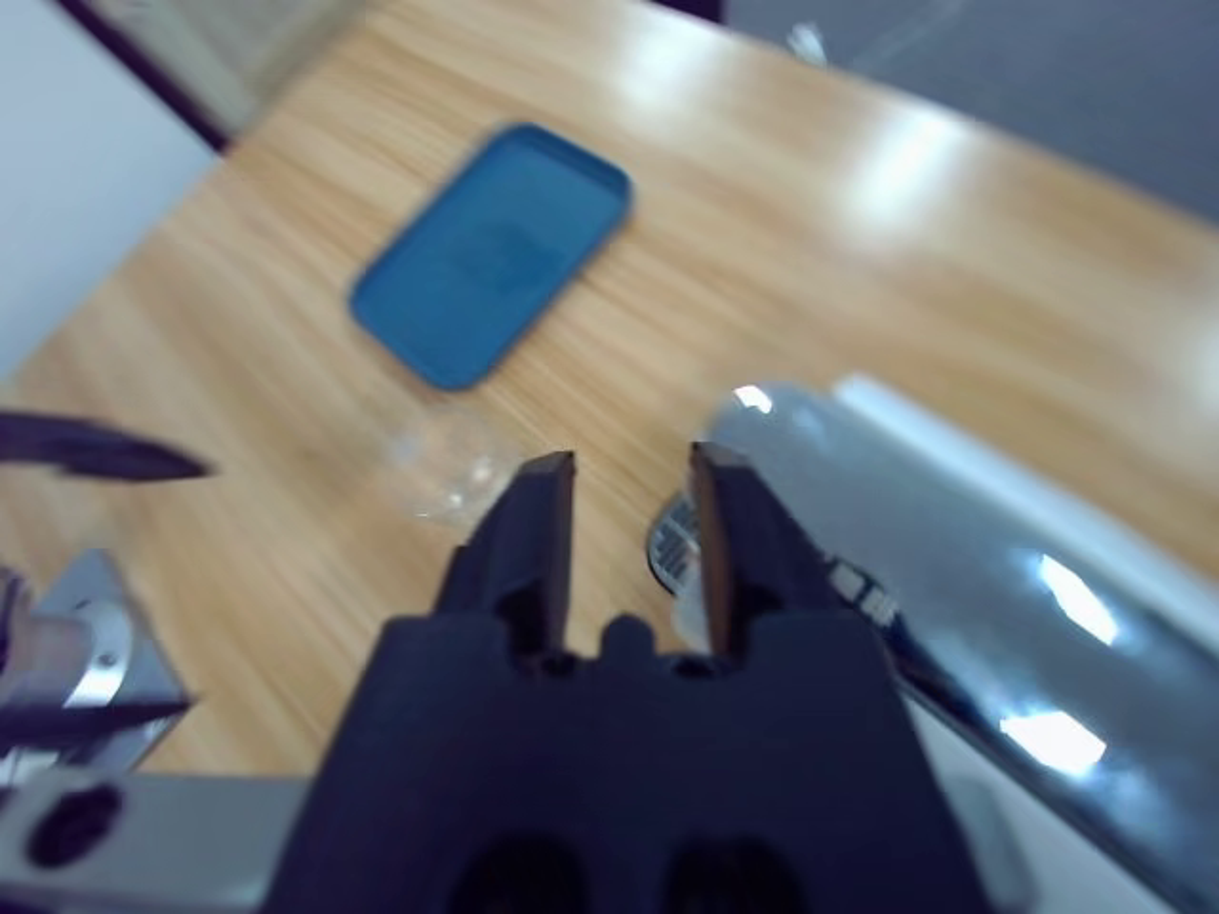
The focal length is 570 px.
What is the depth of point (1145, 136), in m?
1.161
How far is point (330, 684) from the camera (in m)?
0.392
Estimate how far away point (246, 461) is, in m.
0.468
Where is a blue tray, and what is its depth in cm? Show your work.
Location: (454, 290)
Endpoints: (397, 355), (580, 148)
Span in pixels = √((580 - 397)² + (355 - 148)²) = 276 px
Physical span ≈ 23.3 cm
Depth = focal length · physical span / span in pixels = 570 · 23.3 / 276 = 48.1 cm
